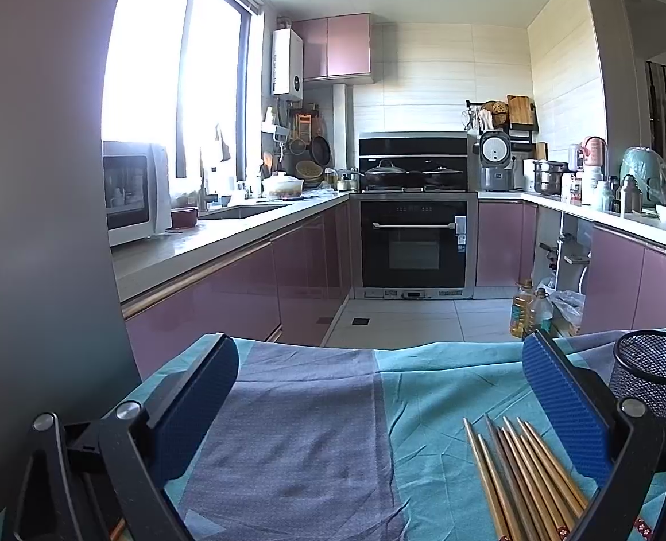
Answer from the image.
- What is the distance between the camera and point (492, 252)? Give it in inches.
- 89.5 in
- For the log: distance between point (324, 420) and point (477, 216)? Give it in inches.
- 87.4 in
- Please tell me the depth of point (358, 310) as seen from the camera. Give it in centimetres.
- 238.8 cm
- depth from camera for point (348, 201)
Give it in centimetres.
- 239.1 cm
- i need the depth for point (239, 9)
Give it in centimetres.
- 185.7 cm
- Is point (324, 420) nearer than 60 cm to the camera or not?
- yes
